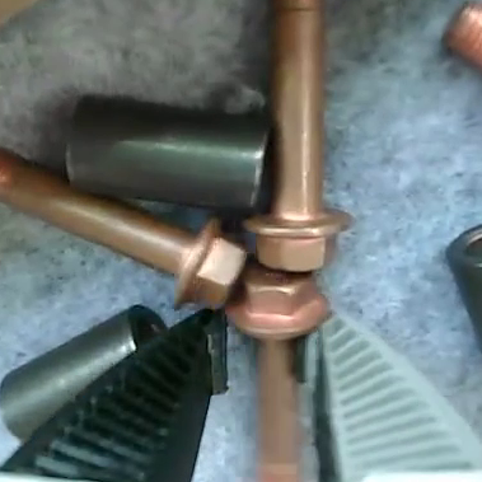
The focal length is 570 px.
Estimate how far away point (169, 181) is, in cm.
9.3
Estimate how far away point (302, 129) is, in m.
0.096
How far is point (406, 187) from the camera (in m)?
0.109
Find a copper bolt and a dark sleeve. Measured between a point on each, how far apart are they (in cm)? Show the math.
Copper bolt: pixel (277, 438), depth ≈ 11.6 cm
Dark sleeve: pixel (168, 155), depth ≈ 9.0 cm
Difference in the image plane ≈ 5.7 cm
Depth difference = 11.6 − 9.0 = 2.6 cm
Distance = √(difference in the image plane² + depth difference²) = √(5.7² + 2.6²) = 6.3 cm
